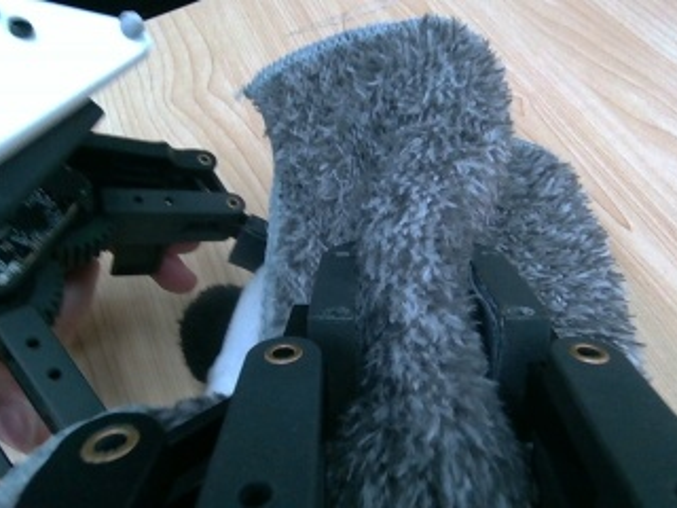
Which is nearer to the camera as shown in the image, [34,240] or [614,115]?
[34,240]

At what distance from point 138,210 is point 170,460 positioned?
0.115 metres

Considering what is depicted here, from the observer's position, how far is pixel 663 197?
236 millimetres

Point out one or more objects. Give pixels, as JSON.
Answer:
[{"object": "hat", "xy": [400, 159]}]

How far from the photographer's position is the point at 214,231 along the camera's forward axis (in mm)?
182

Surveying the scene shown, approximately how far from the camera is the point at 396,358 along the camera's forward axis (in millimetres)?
78

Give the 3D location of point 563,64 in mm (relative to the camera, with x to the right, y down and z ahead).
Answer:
(145, -122, 285)

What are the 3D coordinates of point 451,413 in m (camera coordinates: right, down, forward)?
(0.018, 0.025, 0.071)

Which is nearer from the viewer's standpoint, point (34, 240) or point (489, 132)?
point (489, 132)

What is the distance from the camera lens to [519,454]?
7.1 cm

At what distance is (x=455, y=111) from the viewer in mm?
111

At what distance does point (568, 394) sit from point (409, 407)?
2.4cm

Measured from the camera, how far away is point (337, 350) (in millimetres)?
78

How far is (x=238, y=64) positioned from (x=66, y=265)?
0.216m

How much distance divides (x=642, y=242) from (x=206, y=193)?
214mm

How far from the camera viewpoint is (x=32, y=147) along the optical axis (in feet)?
0.354

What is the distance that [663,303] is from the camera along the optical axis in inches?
8.35

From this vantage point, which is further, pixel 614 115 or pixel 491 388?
pixel 614 115
